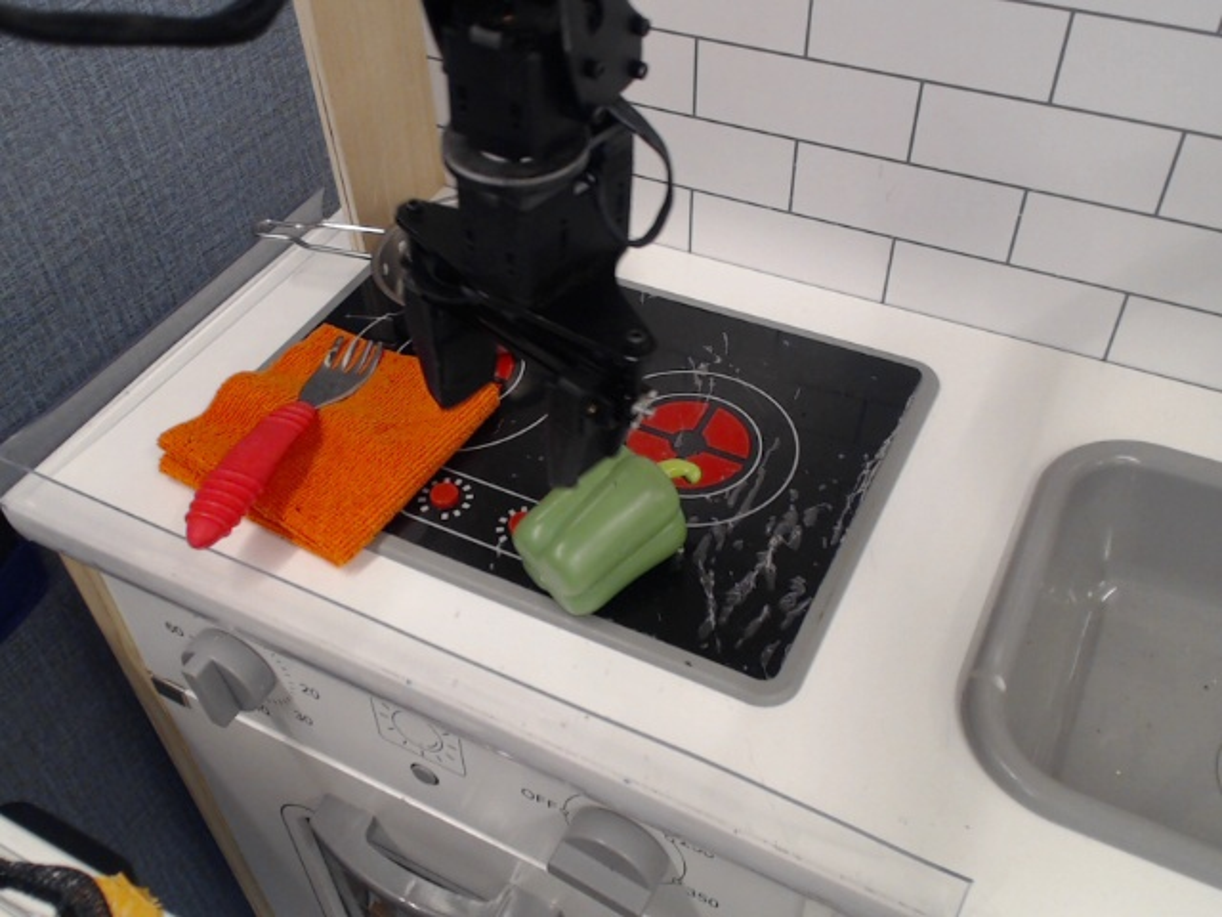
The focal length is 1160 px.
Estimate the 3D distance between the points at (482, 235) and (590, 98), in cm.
5.4
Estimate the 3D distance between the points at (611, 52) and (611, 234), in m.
0.06
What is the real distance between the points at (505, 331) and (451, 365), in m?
0.04
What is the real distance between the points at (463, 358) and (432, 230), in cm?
4.9
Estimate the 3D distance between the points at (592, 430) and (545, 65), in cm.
10.6
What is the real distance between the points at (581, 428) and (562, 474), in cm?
2.9
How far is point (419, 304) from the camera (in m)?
0.36
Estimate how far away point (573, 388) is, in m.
0.33
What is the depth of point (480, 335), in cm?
38.8
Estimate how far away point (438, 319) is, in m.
0.37
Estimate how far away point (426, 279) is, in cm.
36.0
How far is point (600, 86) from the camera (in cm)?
29.3
